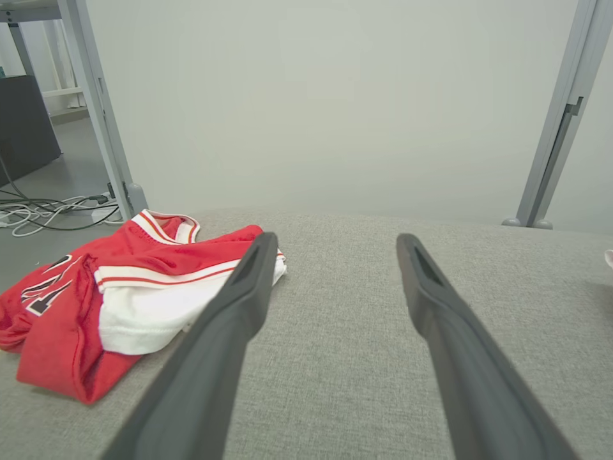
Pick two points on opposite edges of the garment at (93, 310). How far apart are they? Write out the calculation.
Actual size: about 22.0 cm
Endpoints: (17, 373), (199, 226)
Size in the image = sqrt((199 - 17)^2 + (373 - 226)^2) = 234 px
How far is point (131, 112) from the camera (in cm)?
73.0
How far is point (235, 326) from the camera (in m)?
0.073
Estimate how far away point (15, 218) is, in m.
1.103
